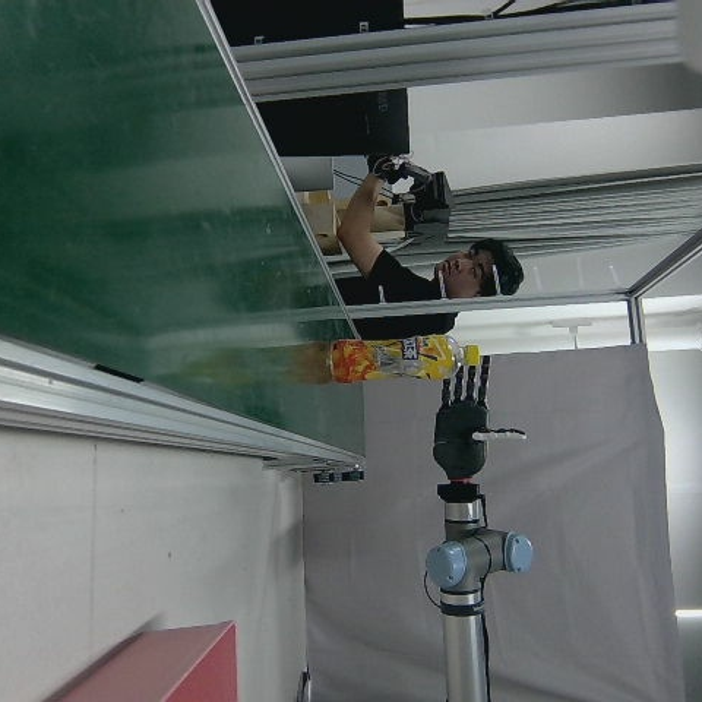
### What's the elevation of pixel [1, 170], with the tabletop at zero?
0.0 cm

